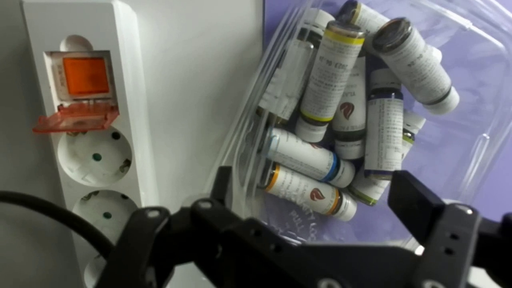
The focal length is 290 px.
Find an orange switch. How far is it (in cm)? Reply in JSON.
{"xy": [84, 69], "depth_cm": 16.3}
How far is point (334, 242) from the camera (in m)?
0.256
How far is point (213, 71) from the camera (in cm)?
20.7
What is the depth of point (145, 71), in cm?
20.1
